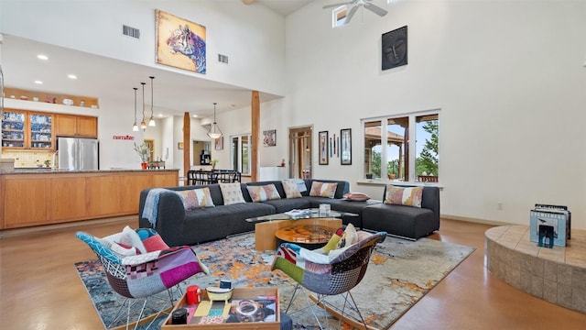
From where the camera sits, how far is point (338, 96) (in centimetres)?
754

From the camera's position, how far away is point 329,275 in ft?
5.72

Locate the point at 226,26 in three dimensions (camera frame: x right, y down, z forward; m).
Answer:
(-1.72, -3.60, 7.23)

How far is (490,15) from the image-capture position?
515 centimetres

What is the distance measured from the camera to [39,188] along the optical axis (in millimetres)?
4773

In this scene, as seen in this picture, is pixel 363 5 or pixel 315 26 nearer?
pixel 363 5

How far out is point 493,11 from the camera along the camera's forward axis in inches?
201

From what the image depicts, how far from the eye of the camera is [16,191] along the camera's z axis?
15.0 feet

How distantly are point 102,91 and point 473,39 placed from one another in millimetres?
9081

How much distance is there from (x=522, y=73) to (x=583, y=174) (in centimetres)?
189

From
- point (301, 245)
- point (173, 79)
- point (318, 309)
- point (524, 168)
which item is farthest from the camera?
point (173, 79)

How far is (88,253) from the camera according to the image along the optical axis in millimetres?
3621

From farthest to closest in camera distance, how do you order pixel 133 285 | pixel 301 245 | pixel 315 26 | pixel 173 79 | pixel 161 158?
1. pixel 161 158
2. pixel 315 26
3. pixel 173 79
4. pixel 301 245
5. pixel 133 285

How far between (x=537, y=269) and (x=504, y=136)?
11.2 feet

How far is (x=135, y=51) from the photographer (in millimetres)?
5582

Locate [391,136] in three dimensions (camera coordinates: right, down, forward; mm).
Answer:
(2344, -687, 6629)

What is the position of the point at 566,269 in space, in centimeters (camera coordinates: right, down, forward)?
(223, 85, 227)

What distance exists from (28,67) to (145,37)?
2.61 metres

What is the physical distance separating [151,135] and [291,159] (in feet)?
23.8

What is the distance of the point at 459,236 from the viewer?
4352mm

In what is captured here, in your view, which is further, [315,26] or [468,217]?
[315,26]

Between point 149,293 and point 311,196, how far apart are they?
425 cm

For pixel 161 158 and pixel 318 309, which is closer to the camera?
pixel 318 309
